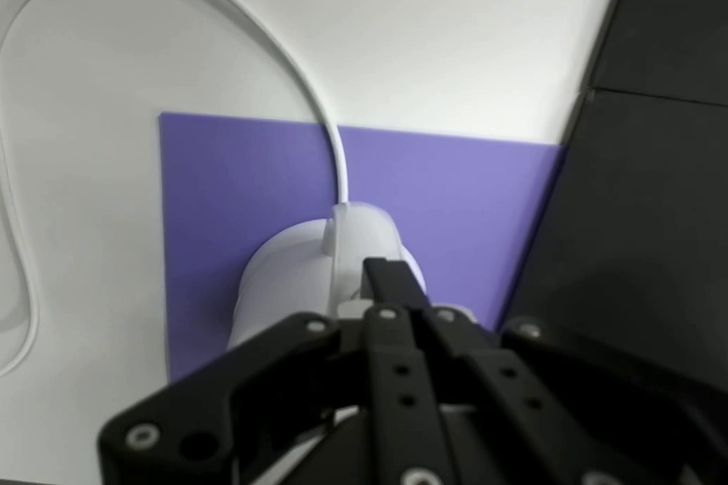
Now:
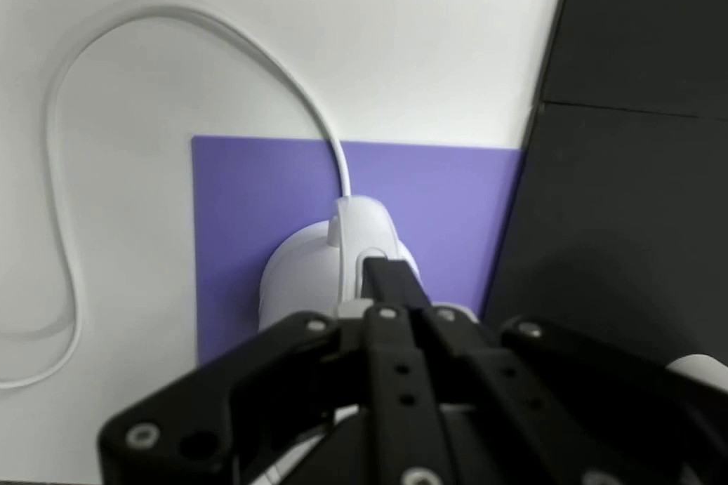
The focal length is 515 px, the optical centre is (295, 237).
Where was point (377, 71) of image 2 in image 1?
[387, 41]
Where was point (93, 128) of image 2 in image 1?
[43, 99]
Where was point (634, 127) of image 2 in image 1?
[706, 125]
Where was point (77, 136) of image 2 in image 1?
[25, 107]
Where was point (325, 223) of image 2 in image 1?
[318, 225]
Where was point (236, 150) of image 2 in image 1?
[213, 132]
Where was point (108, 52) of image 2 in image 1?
[57, 5]
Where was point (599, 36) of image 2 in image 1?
[675, 6]
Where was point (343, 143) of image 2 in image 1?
[342, 129]
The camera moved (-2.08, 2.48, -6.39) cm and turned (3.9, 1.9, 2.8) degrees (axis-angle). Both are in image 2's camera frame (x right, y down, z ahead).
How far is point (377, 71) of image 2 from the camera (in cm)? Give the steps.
Same point in image 1: (387, 41)
Lens distortion: small
Corrected for the turn = (387, 41) rotated by (-3.9, -1.9, -2.8) degrees = (359, 77)
Disparity in x = 359 − 377 = -18 px
Pixels from centre = 359 − 295 = 64 px
Depth = (focal length × move right − pixels from centre × move ahead) / disparity = (515 × (-2.08) − 64 × (-6.39)) / (-18) = (-1071.2 − (-408.96)) / (-18) = -662.24 / (-18) = 36.8 cm
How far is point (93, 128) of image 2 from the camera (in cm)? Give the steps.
Same point in image 1: (43, 99)
Lens distortion: small
Corrected for the turn = (43, 99) rotated by (-3.9, -1.9, -2.8) degrees = (20, 147)
Disparity in x = 20 − 93 = -73 px
Pixels from centre = 20 − 295 = -275 px
Depth = (focal length × move right − pixels from centre × move ahead) / disparity = (515 × (-2.08) − (-275) × (-6.39)) / (-73) = (-1071.2 − 1757.25) / (-73) = -2828.45 / (-73) = 38.7 cm
